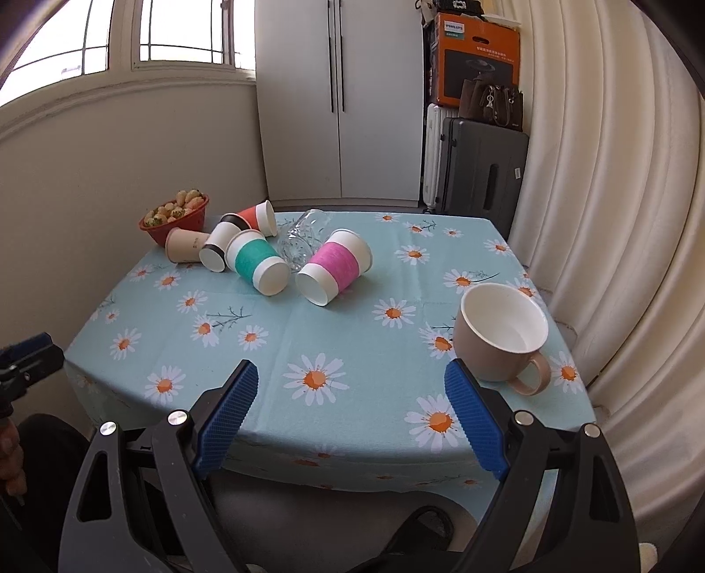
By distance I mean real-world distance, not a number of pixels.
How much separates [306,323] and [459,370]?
25.6 centimetres

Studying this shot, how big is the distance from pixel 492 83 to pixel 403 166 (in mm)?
805

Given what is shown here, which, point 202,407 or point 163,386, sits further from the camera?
point 163,386

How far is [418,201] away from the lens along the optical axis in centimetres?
166.9

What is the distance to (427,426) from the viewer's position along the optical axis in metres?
0.225

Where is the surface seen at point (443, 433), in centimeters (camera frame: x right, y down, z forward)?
(8.8, 13.1, 21.7)

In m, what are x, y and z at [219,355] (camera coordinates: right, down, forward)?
(-0.158, 0.076, 0.296)

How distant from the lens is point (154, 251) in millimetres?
519

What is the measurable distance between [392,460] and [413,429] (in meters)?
0.036

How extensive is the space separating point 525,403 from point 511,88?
4.297 ft

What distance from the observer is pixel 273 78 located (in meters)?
1.206

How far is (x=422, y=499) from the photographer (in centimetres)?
46.9

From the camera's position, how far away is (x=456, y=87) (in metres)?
0.959

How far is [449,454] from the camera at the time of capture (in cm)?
20.3

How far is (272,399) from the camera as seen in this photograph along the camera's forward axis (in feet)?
0.830

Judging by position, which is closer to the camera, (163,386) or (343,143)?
(163,386)

